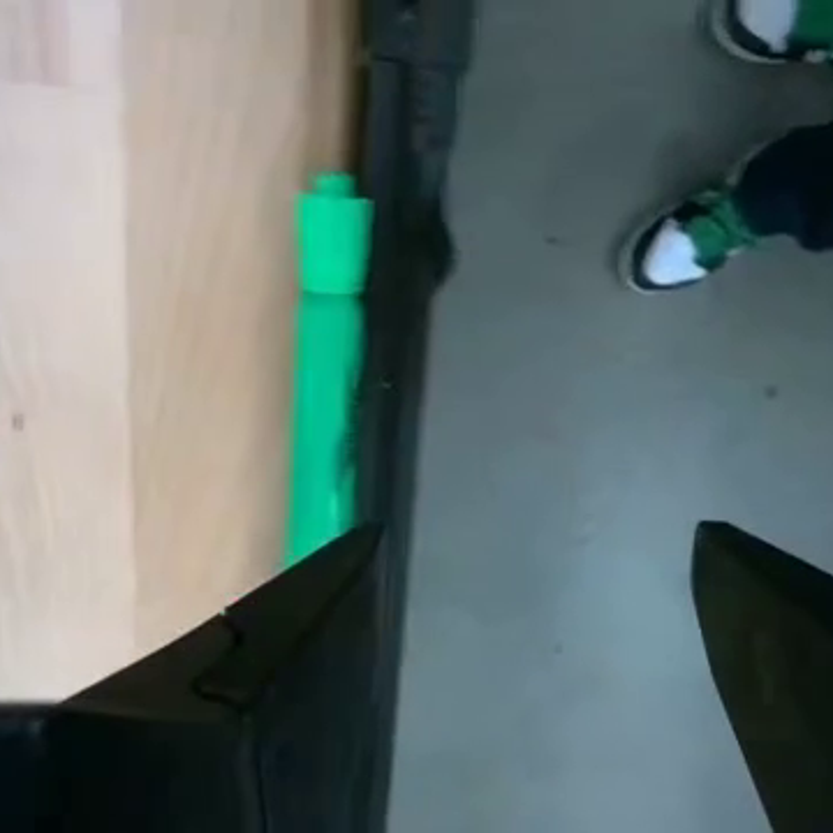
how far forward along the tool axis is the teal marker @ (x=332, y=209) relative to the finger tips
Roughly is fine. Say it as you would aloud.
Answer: nine centimetres
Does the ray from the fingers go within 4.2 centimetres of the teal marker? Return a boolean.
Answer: false
